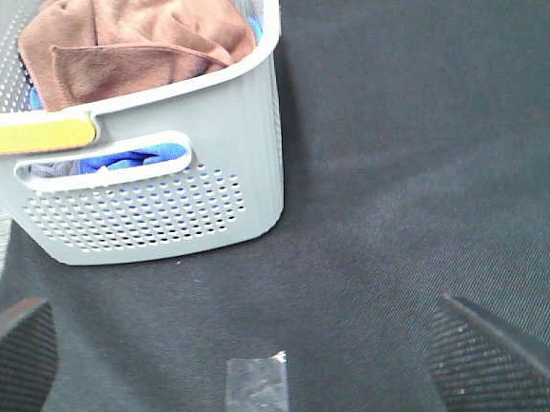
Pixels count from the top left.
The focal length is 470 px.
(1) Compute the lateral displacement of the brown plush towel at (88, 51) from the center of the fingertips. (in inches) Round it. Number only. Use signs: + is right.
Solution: -5
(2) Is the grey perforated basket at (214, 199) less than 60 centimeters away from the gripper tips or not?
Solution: Yep
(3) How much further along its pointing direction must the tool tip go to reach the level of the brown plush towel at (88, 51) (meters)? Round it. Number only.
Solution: 0.34
